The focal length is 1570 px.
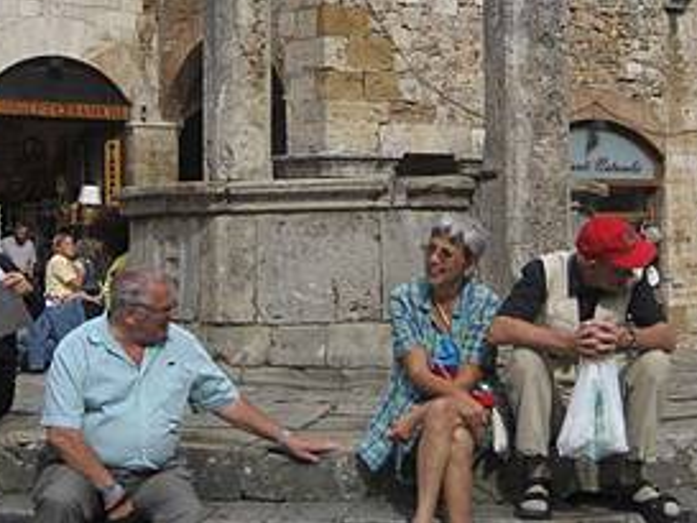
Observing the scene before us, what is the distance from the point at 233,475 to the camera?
6.38 metres

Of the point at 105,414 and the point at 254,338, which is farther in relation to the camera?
the point at 254,338

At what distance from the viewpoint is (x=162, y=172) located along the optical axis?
21157mm

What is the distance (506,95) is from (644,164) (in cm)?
1185

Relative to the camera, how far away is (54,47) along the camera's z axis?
2022cm

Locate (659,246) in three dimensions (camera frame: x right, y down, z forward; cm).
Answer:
(391, -19, 1973)

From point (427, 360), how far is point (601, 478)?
0.79 meters

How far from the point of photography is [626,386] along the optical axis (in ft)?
19.6

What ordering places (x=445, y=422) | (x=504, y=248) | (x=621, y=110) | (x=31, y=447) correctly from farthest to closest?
(x=621, y=110)
(x=504, y=248)
(x=31, y=447)
(x=445, y=422)

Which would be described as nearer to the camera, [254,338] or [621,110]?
[254,338]

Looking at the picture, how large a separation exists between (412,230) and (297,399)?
3.68ft

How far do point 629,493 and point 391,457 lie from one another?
0.90 meters

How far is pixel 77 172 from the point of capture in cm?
2162

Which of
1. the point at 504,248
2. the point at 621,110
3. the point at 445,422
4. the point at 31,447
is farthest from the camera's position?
the point at 621,110

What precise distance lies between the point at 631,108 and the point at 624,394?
13.9 metres

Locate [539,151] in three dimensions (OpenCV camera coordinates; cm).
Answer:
(101, -58, 825)

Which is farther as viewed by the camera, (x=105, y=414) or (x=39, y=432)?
(x=39, y=432)

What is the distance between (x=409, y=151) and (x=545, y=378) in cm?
1159

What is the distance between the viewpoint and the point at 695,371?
9726 millimetres

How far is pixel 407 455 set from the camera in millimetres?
5962

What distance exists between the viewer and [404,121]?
1734 centimetres

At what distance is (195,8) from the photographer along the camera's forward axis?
68.5ft

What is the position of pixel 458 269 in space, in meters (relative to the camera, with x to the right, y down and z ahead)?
(0.42, 0.03, 6.09)
